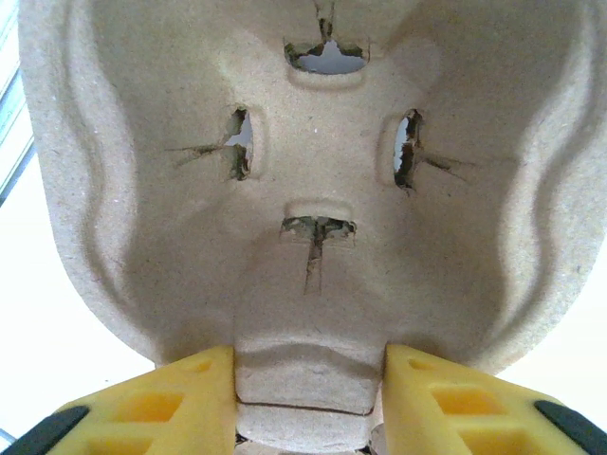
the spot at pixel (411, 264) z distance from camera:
95 millimeters
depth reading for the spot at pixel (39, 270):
164 millimeters
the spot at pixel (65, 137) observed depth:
70 millimeters
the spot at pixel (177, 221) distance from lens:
91 millimeters
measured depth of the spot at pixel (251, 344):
80 millimeters
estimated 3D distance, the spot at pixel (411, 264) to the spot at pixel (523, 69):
49 millimeters
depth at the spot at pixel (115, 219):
77 millimeters
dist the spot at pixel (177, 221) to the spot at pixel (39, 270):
116 millimeters
